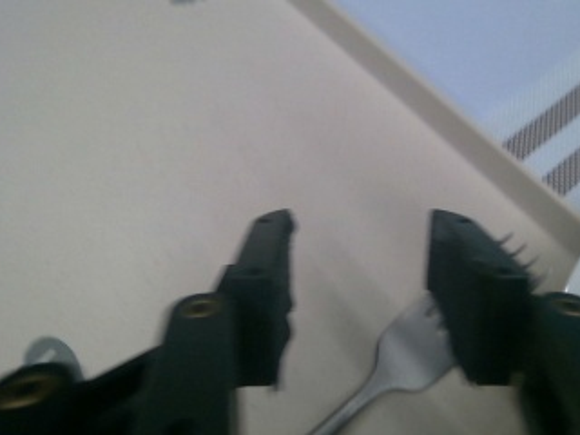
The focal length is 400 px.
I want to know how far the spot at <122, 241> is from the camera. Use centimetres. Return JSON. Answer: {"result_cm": 15.9}
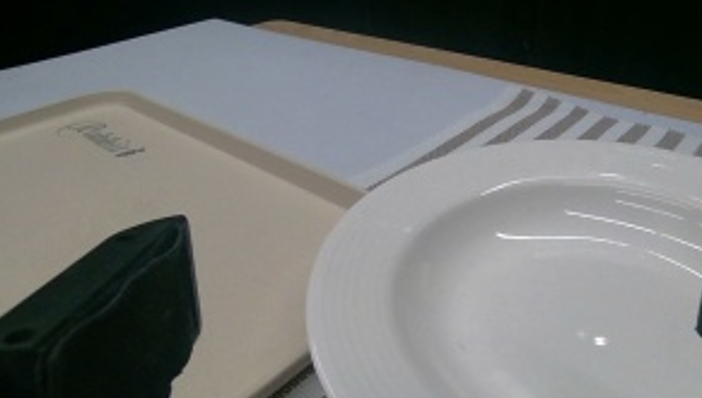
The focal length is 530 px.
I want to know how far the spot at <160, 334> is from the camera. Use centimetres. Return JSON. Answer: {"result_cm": 7.9}
